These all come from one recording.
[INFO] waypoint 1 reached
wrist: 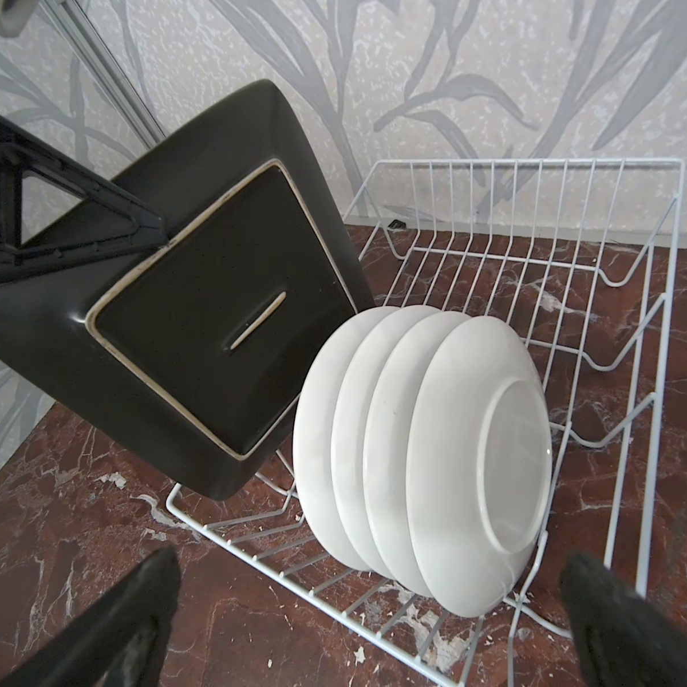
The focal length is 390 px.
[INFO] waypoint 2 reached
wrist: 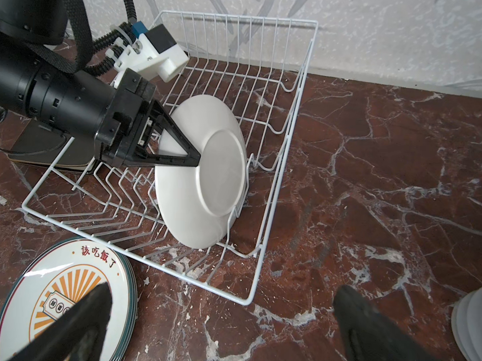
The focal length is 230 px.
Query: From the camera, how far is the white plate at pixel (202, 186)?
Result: 27.1 centimetres or so.
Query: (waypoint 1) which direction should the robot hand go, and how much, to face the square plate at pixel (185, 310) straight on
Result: Just 10.0 centimetres left and 0.5 centimetres up.
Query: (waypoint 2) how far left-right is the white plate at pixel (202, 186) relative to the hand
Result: About 1.7 centimetres left.
